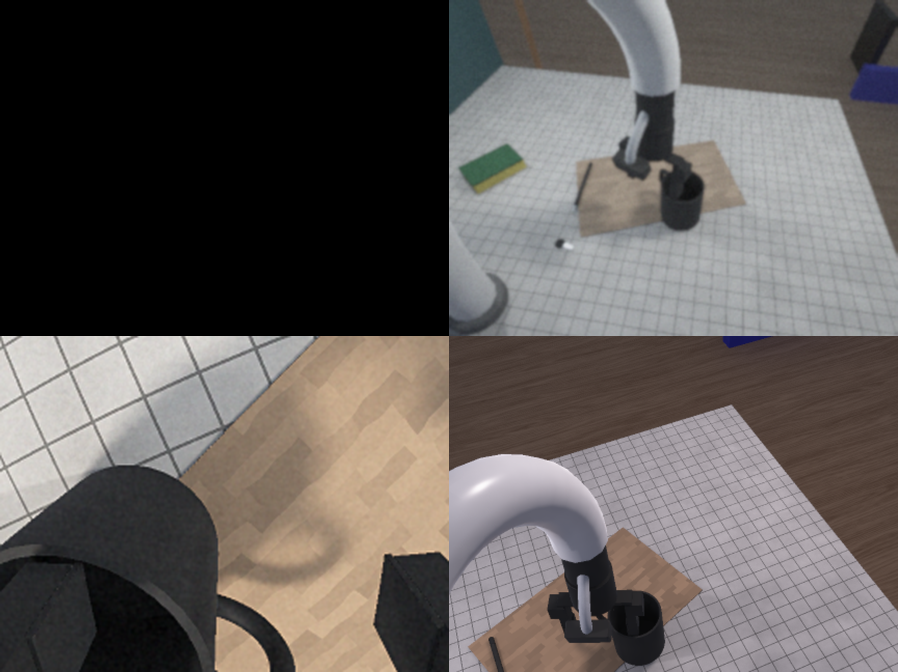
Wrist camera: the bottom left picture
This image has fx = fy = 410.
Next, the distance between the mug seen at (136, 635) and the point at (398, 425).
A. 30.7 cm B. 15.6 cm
B. 15.6 cm
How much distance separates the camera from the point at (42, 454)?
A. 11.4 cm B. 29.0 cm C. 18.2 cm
C. 18.2 cm
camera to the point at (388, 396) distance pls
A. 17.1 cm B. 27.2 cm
A. 17.1 cm
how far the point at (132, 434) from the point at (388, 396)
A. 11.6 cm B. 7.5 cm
A. 11.6 cm
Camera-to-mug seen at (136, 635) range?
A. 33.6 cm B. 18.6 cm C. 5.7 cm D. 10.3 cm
B. 18.6 cm
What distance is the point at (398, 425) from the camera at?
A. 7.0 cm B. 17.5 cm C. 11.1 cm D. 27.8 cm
B. 17.5 cm
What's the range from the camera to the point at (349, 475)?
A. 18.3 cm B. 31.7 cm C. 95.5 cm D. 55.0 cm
A. 18.3 cm
